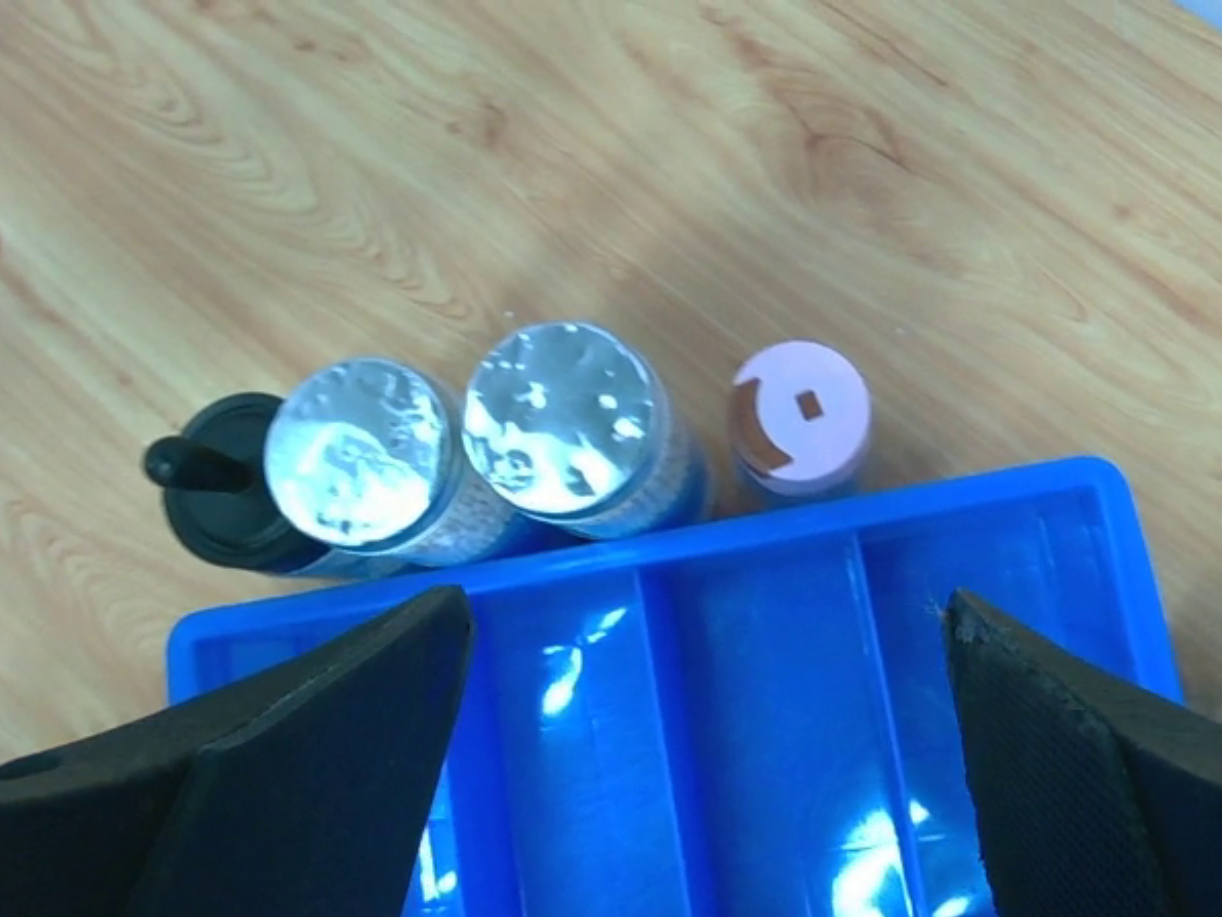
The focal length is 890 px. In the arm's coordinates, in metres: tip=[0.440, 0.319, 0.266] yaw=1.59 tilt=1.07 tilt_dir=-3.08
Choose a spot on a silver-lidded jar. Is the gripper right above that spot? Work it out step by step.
Silver-lidded jar: pixel (579, 442)
Spot straight below the gripper: (767, 641)
Gap right in the picture ≈ -0.045 m
Gap up in the picture ≈ 0.051 m
Picture right, in the arm's axes = (cos(yaw), sin(yaw)) = (cos(1.59), sin(1.59)) = (-0.019, 1.000)
Picture up, in the arm's axes = (-sin(yaw), cos(yaw)) = (-1.000, -0.019)
Move = gap right · picture right + gap up · picture up = -0.045 · (-0.019, 1.000) + 0.051 · (-1.000, -0.019) = (-0.050, -0.046) m
Goal = tip + move = (0.440, 0.319) + (-0.050, -0.046) = (0.390, 0.273) m
Length of the move = √((-0.050)² + (-0.046)²) = 0.068 m
Lined up (within 0.02 m)? 0.068 ≥ 0.02, so no
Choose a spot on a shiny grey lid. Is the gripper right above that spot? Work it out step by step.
Shiny grey lid: pixel (361, 440)
Spot straight below the gripper: (767, 641)
Gap right in the picture ≈ -0.110 m
Gap up in the picture ≈ 0.053 m
Picture right, in the arm's axes = (cos(yaw), sin(yaw)) = (cos(1.59), sin(1.59)) = (-0.019, 1.000)
Picture up, in the arm's axes = (-sin(yaw), cos(yaw)) = (-1.000, -0.019)
Move = gap right · picture right + gap up · picture up = -0.110 · (-0.019, 1.000) + 0.053 · (-1.000, -0.019) = (-0.051, -0.111) m
Goal = tip + move = (0.440, 0.319) + (-0.051, -0.111) = (0.389, 0.208) m
Length of the move = √((-0.051)² + (-0.111)²) = 0.122 m
Lined up (within 0.02 m)? 0.122 ≥ 0.02, so no
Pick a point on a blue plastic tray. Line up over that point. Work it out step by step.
Blue plastic tray: pixel (706, 764)
Spot straight below the gripper: (767, 641)
Gap right in the picture ≈ -0.027 m
Gap up in the picture ≈ -0.051 m
Picture right, in the arm's axes = (cos(yaw), sin(yaw)) = (cos(1.59), sin(1.59)) = (-0.019, 1.000)
Picture up, in the arm's axes = (-sin(yaw), cos(yaw)) = (-1.000, -0.019)
Move = gap right · picture right + gap up · picture up = -0.027 · (-0.019, 1.000) + (-0.051) · (-1.000, -0.019) = (0.052, -0.026) m
Goal = tip + move = (0.440, 0.319) + (0.052, -0.026) = (0.492, 0.293) m
Length of the move = √(0.052² + (-0.026)²) = 0.058 m
Lined up before the move (within 0.02 m)? 0.058 ≥ 0.02, so no
